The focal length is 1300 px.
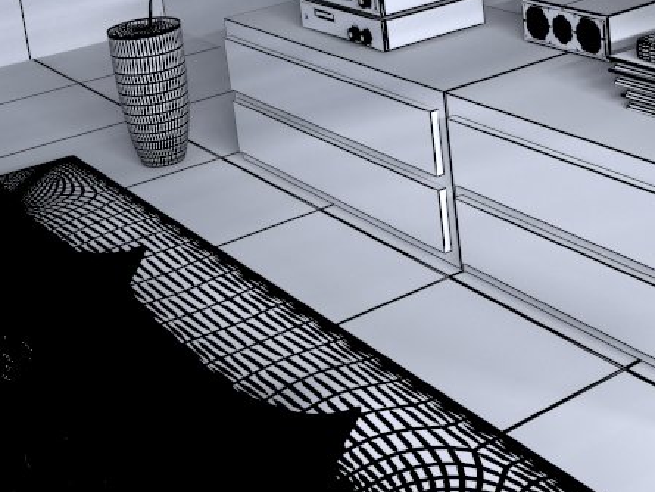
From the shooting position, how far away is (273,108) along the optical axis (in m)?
3.81

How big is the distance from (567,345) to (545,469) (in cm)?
136

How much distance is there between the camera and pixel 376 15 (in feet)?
10.9

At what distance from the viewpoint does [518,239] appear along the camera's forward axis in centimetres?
288

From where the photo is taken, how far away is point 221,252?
210cm

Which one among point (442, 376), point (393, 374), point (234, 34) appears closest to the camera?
point (393, 374)

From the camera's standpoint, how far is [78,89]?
5.03m

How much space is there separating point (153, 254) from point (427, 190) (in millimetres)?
1160

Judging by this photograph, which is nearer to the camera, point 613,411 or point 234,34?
point 613,411

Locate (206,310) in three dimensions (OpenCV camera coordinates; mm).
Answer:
(-167, 86, 1926)

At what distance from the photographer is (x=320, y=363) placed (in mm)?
1720

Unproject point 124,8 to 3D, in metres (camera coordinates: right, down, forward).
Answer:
(-0.88, -1.02, 5.65)

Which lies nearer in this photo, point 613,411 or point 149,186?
point 613,411

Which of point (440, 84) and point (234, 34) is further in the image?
point (234, 34)

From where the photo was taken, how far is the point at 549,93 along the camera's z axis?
2.89 m

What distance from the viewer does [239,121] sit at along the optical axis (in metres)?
3.98

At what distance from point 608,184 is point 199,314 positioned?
0.98 metres

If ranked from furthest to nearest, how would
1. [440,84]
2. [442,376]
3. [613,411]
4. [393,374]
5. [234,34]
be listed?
[234,34] → [440,84] → [442,376] → [613,411] → [393,374]

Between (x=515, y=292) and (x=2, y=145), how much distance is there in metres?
2.19

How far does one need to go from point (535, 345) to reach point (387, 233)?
2.39 feet

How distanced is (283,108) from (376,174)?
472 mm

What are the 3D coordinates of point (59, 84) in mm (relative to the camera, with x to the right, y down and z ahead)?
(-1026, -621, 5124)

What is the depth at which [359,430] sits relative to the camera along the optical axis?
1.57 metres
